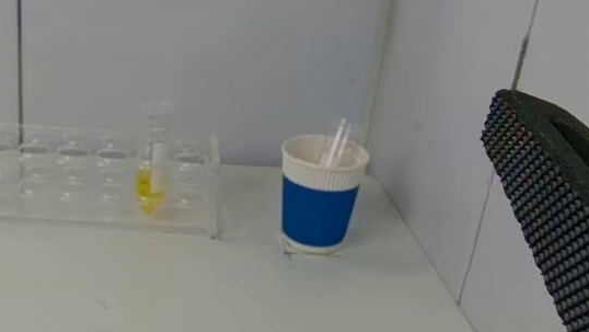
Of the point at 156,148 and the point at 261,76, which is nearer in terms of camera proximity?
the point at 156,148

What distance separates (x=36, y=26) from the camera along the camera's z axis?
29.35 inches

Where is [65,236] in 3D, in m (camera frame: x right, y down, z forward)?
(-0.209, 0.064, 0.627)

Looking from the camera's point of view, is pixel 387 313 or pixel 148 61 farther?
pixel 148 61

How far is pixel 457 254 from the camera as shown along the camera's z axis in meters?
0.636

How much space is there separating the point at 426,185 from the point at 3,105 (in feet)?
1.529

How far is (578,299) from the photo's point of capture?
107 millimetres

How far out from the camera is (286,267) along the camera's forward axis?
64.1 centimetres

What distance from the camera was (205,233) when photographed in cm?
67.0

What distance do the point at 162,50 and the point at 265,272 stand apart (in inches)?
11.67

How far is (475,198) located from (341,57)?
0.280 m

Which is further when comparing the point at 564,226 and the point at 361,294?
the point at 361,294

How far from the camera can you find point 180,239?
65.5cm

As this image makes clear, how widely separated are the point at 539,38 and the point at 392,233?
0.261 meters

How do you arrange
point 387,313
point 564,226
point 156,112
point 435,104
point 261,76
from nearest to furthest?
point 564,226 < point 387,313 < point 435,104 < point 156,112 < point 261,76

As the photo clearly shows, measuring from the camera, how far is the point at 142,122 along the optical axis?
80.9cm

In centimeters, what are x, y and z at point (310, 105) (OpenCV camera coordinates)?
(1.5, -7.0, 84.3)

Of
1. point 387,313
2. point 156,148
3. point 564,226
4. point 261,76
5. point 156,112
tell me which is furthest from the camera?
point 261,76

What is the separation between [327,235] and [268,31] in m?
0.258

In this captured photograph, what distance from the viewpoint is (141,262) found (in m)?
0.610

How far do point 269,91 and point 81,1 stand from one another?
236 millimetres

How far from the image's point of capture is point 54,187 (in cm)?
69.6

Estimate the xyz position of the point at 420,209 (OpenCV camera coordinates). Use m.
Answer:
(0.116, 0.042, 0.717)
